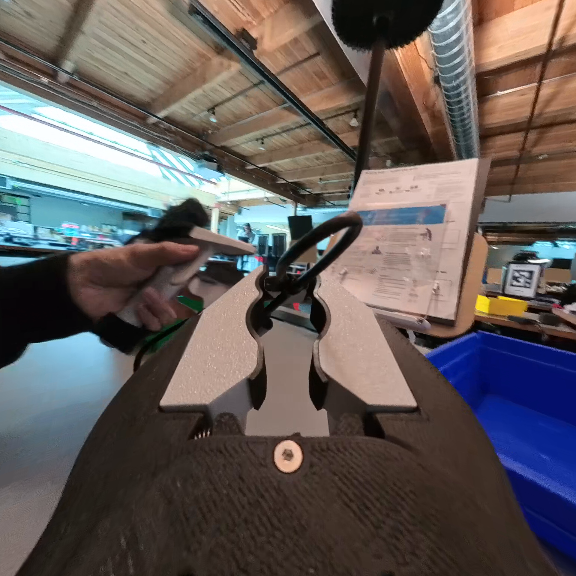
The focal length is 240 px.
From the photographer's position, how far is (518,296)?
2.076m

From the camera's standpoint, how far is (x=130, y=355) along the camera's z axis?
1.312 ft

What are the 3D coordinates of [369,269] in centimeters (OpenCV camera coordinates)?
(18.9, -4.2, 56.4)

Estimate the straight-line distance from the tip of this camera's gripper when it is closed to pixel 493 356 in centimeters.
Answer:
45.2

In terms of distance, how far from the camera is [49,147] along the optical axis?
4842 millimetres

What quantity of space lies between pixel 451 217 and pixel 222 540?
64.1 cm

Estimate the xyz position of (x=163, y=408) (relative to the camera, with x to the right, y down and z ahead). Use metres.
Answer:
(-0.032, 0.031, 0.062)

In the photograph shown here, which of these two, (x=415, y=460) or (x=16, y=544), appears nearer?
(x=415, y=460)

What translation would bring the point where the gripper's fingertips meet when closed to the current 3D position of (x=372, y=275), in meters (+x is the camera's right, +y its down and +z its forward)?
(0.193, -0.013, 0.399)

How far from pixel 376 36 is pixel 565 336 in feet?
5.237

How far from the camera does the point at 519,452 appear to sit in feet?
0.906

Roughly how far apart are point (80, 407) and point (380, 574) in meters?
0.346

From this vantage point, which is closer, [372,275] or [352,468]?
[352,468]

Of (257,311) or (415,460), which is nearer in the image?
(415,460)

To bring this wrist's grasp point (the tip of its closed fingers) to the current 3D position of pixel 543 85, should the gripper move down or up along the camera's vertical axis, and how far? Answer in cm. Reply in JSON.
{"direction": "up", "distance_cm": 249.9}

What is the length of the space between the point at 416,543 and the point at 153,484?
0.153 ft

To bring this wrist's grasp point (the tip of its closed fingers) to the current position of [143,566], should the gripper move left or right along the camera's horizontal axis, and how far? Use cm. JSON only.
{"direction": "left", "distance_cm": 2.2}

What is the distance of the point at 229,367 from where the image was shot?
2.85 inches

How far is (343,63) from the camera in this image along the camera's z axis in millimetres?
3082

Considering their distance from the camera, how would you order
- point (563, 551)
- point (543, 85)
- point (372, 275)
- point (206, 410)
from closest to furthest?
point (206, 410) → point (563, 551) → point (372, 275) → point (543, 85)

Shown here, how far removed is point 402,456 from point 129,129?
6198 mm

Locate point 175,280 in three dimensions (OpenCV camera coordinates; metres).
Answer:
(-0.101, -0.006, 0.216)

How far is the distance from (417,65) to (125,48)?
3.715 m

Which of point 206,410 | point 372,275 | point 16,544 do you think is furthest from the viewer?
point 372,275

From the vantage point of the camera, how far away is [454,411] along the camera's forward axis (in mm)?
62

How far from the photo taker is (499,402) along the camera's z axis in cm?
38.6

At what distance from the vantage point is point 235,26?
2.760 metres
